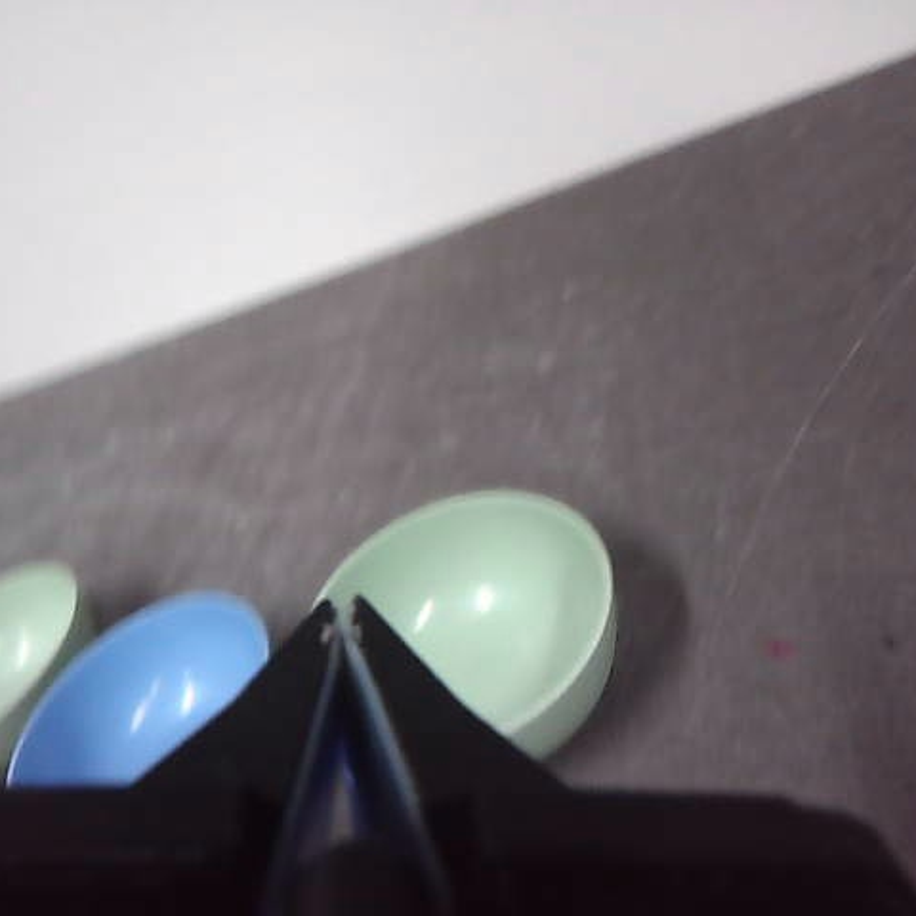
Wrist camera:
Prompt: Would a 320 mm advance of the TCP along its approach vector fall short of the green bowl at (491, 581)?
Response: No.

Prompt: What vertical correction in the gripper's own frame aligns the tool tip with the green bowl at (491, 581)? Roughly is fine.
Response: Down 130 mm.

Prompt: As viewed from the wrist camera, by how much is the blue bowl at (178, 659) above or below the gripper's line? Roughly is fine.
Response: Down 189 mm.

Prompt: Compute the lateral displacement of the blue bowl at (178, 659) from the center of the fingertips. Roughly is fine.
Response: Left 85 mm.

